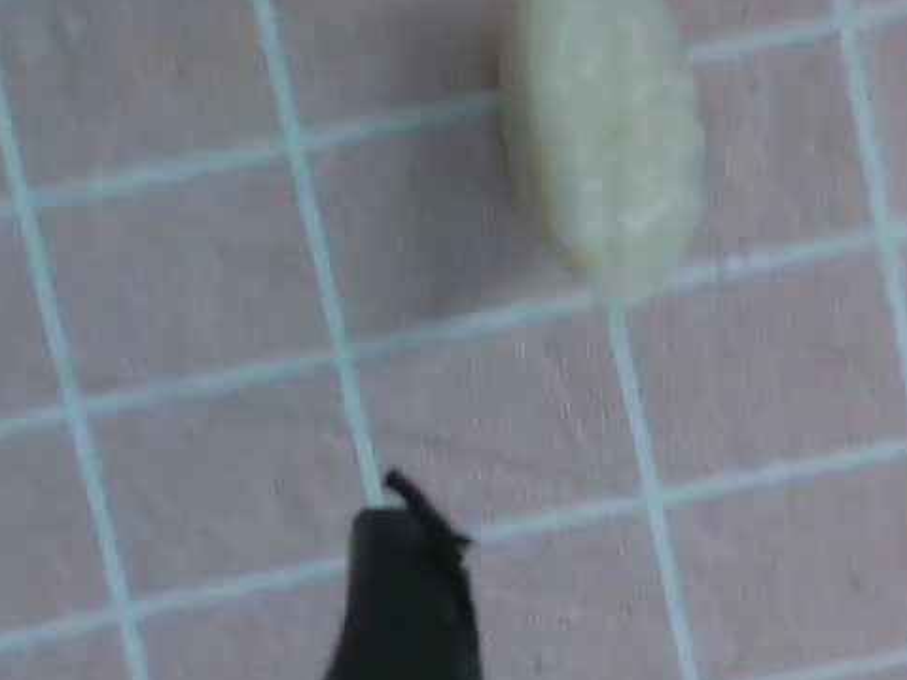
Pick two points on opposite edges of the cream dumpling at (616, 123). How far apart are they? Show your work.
Physical size ≈ 3.3 cm
Edge pixels: (504, 132), (698, 118)
Apparent size = sqrt((698 - 504)^2 + (132 - 118)^2) = 195 px
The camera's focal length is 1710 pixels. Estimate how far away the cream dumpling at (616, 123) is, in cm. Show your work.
Depth = focal length * physical size / apparent size = 1710 * 3.3 / 195 = 28.9 cm
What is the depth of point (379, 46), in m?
0.29
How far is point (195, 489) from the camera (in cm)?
30.2
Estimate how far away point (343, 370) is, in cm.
30.0
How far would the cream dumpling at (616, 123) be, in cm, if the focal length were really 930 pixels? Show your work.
Depth = focal length * physical size / apparent size = 930 * 3.3 / 195 = 15.7 cm
